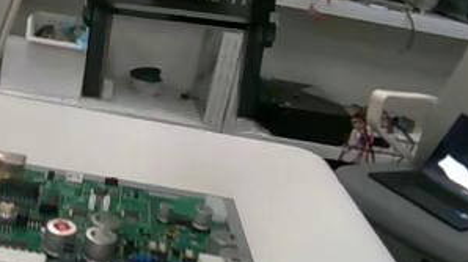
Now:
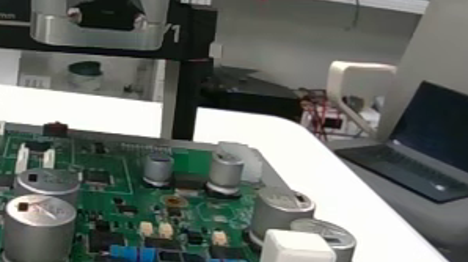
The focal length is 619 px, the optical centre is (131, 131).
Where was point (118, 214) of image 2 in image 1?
[140, 237]
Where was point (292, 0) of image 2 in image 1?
[349, 20]
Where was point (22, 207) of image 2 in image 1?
[92, 233]
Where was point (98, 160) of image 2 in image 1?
[133, 202]
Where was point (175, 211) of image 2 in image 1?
[170, 237]
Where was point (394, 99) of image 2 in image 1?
[433, 128]
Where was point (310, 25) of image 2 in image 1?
[365, 45]
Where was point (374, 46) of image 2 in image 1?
[429, 68]
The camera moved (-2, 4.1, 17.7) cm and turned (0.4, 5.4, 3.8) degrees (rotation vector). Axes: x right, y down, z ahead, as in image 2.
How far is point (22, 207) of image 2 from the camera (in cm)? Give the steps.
Same point in image 1: (92, 233)
Lens distortion: small
Without the rotation = (92, 233) rotated by (-0.4, -5.4, -3.8) degrees = (40, 243)
Shift in y = 243 - 207 = 36 px
Pixels from centre = 243 - 131 = 112 px
Depth = (focal length × move down - pixels from centre × move ahead) / shift = (619 × 4.1 - 112 × 17.7) / 36 = (2537.9 - 1982.4) / 36 = 555.5 / 36 = 15.4 cm
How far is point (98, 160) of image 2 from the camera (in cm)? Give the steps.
Same point in image 1: (133, 202)
Lens distortion: small
Without the rotation = (133, 202) rotated by (-0.4, -5.4, -3.8) degrees = (79, 208)
Shift in y = 208 - 160 = 48 px
Pixels from centre = 208 - 131 = 77 px
Depth = (focal length × move down - pixels from centre × move ahead) / shift = (619 × 4.1 - 77 × 17.7) / 48 = (2537.9 - 1362.9) / 48 = 1175 / 48 = 24.5 cm
